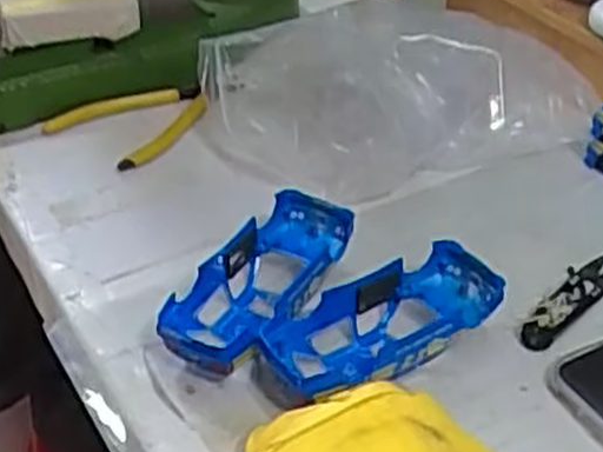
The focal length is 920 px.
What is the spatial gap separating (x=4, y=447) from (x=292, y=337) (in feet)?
3.189

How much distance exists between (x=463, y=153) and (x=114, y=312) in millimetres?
272

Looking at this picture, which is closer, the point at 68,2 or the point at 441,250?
the point at 441,250

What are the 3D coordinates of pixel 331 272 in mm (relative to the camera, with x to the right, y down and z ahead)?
(17, 26, 526)

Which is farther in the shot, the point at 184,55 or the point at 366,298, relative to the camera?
the point at 184,55

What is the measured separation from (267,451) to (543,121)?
0.372m

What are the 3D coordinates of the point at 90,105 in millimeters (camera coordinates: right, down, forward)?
(-158, -90, 694)

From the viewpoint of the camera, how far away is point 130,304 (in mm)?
532

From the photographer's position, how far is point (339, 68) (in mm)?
662

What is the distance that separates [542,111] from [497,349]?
23.6cm

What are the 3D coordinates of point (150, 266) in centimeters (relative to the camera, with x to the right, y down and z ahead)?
(-9.0, 2.4, 55.1)

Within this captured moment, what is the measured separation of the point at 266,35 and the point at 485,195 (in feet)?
0.613

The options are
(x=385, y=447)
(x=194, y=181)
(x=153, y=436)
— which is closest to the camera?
(x=385, y=447)

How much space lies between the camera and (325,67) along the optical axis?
663 mm

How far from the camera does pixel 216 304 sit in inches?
20.59

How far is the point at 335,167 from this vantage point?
2.037 ft

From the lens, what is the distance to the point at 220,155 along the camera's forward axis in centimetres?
66.2

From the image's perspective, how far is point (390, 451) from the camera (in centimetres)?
41.3

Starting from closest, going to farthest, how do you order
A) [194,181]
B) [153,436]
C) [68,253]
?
[153,436]
[68,253]
[194,181]

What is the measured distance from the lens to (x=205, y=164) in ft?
2.143

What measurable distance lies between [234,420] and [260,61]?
288mm

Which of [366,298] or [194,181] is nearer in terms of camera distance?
[366,298]

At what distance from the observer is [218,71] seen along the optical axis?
2.180 ft
